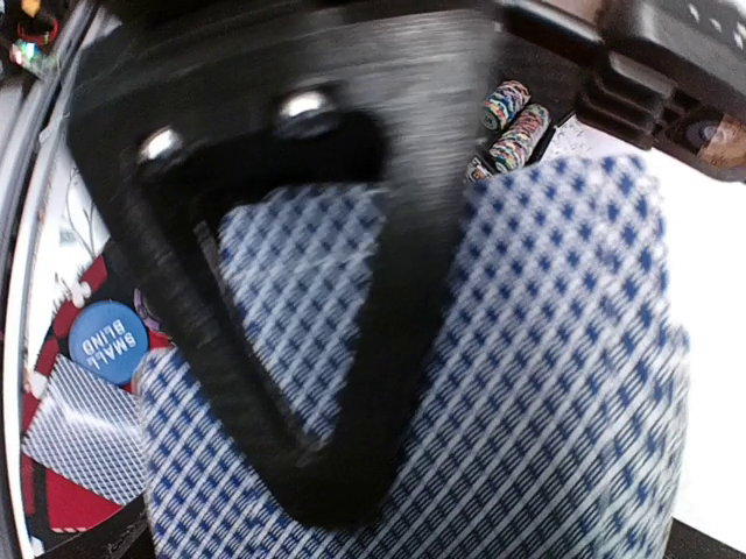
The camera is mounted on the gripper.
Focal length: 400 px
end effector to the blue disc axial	9 cm
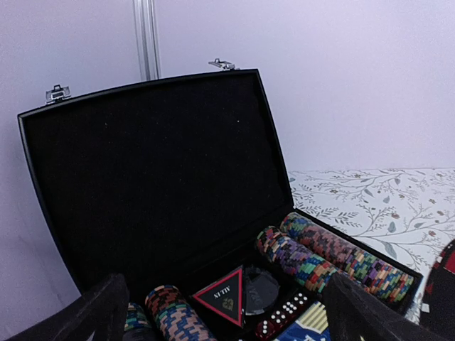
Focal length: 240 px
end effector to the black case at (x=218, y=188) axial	18 cm
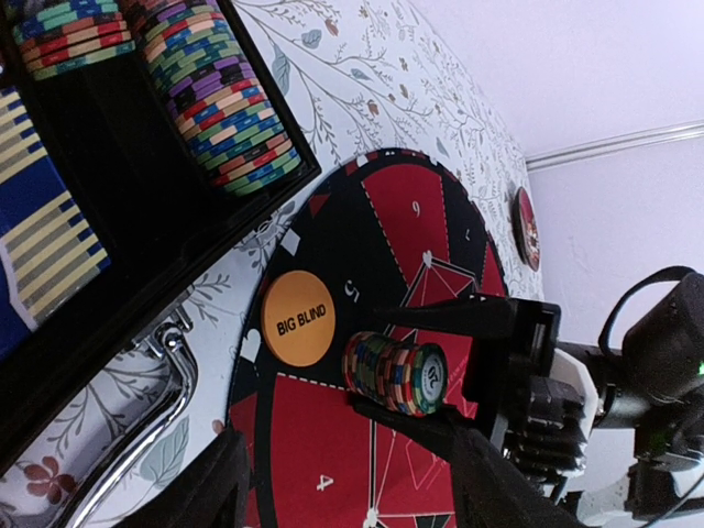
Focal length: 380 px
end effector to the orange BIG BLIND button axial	9 cm
